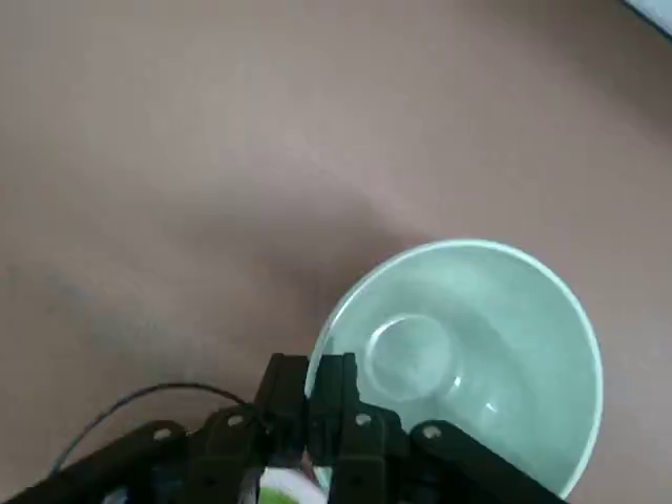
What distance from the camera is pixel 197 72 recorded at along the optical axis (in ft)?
0.761

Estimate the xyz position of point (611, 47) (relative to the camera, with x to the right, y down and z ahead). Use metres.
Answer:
(0.159, -0.122, 0.235)

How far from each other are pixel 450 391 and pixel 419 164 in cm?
12.7

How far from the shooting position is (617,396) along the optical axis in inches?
10.03

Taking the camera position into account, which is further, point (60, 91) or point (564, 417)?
point (60, 91)

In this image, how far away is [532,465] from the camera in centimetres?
15.5

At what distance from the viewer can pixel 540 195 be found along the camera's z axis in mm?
242

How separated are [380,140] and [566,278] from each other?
0.141 metres

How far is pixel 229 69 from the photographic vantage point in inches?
9.14

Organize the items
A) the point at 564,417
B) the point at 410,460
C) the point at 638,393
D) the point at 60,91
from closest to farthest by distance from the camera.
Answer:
the point at 410,460
the point at 564,417
the point at 60,91
the point at 638,393

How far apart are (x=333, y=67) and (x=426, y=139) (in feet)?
0.223

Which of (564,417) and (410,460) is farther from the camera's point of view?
(564,417)

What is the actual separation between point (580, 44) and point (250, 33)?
0.628 ft

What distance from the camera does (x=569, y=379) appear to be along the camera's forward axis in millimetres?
154

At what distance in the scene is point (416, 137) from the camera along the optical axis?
238mm

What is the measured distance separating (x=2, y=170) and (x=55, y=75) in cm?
6.4

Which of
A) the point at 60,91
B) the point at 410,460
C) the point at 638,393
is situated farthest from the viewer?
the point at 638,393

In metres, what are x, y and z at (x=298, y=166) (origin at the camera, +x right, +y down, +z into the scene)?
(-0.024, -0.053, 0.238)

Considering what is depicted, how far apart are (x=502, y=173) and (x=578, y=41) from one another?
8.7 cm

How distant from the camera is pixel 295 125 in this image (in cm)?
23.6

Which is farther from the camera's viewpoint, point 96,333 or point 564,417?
point 96,333

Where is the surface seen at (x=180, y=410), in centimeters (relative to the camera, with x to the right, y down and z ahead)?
(-9.8, 9.5, 24.9)

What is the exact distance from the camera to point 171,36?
230 mm
